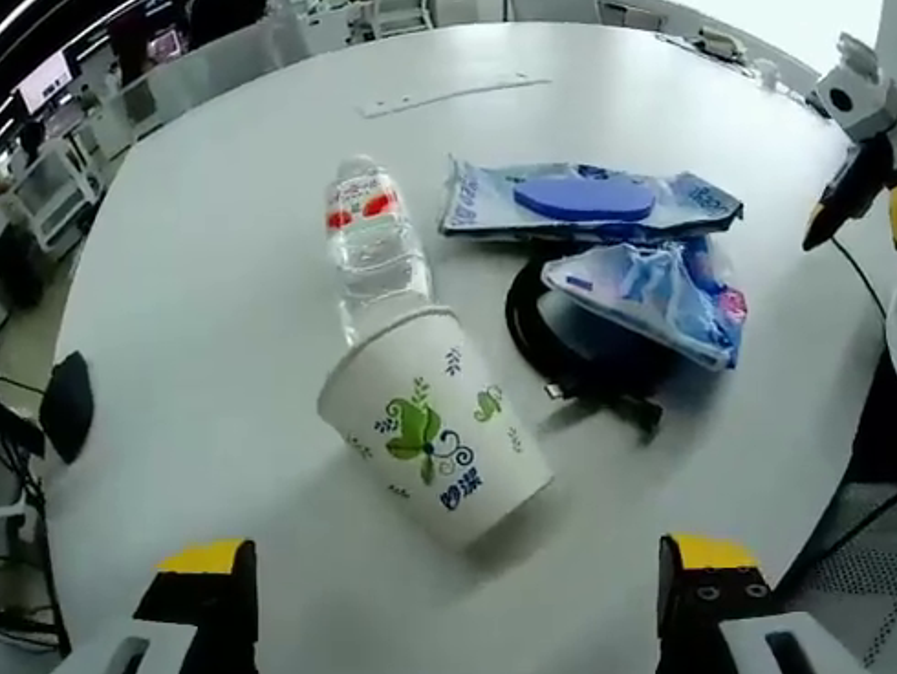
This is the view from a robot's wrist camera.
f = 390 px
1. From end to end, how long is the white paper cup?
76 millimeters
